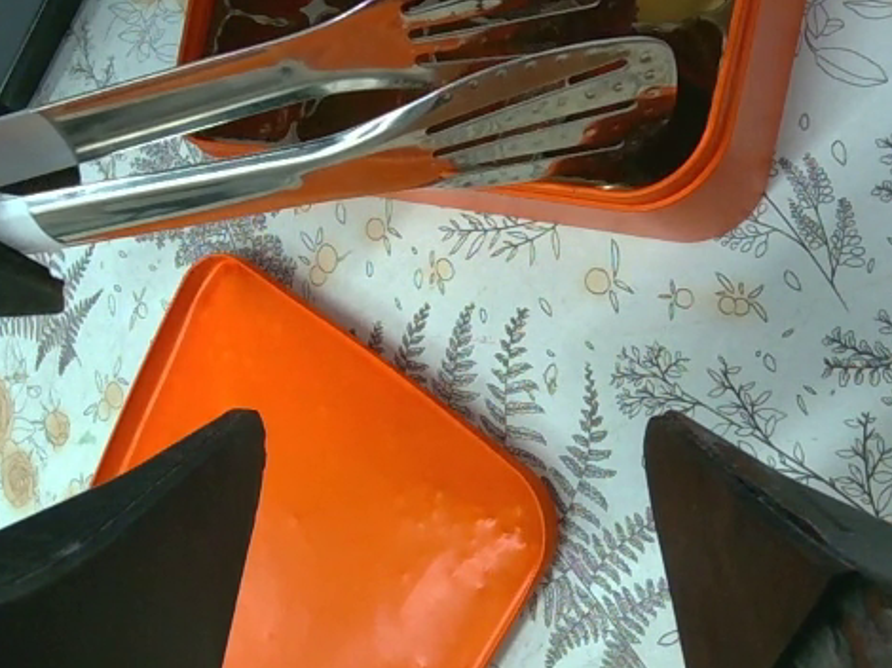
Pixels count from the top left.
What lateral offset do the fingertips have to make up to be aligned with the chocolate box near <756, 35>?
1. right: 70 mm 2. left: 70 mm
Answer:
1. right: 70 mm
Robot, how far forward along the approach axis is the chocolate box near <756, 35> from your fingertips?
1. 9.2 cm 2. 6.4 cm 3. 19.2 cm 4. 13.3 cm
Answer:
1. 9.2 cm
